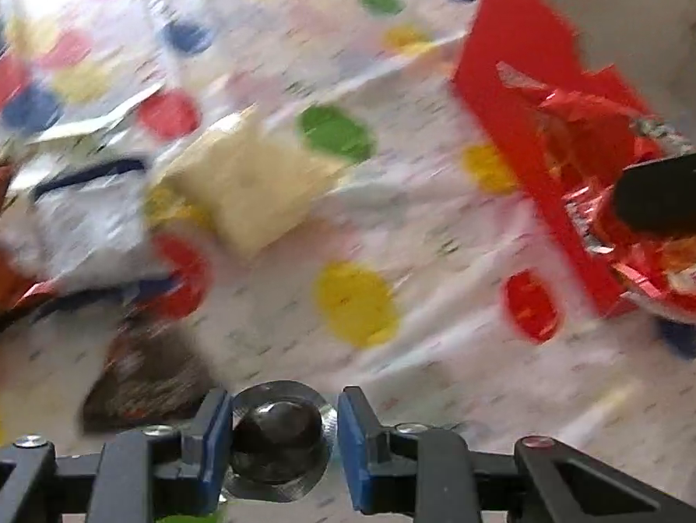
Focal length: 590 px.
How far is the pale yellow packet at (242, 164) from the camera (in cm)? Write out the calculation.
Actual size ≈ 6.1 cm
Edge pixels: (203, 132), (306, 217)
Size in the image = √((306 - 203)² + (217 - 132)²) = 134 px
Depth = focal length · actual size / size in the image = 590 · 6.1 / 134 = 26.9 cm
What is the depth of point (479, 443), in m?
0.245
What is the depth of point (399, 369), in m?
0.262
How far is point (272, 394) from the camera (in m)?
0.139
